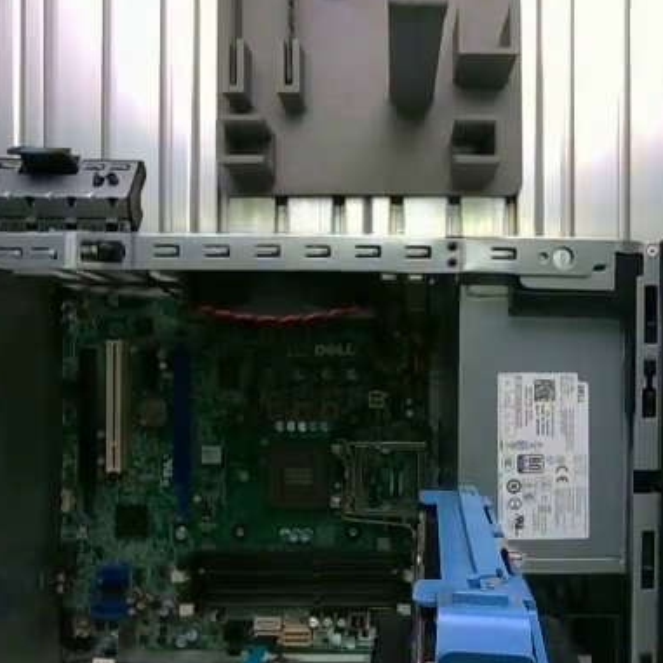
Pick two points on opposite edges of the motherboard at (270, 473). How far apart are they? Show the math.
True size ≈ 24.6 cm
Edge pixels: (63, 471), (433, 475)
Apparent size = √((433 − 63)² + (475 − 471)²) = 370 px
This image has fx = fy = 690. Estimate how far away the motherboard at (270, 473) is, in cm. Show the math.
Depth = focal length × true size / apparent size = 690 × 24.6 / 370 = 45.9 cm
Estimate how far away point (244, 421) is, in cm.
45.6
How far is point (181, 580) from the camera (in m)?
0.439
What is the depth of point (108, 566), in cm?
45.1
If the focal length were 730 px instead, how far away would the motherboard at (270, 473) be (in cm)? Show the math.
Depth = focal length × true size / apparent size = 730 × 24.6 / 370 = 48.5 cm
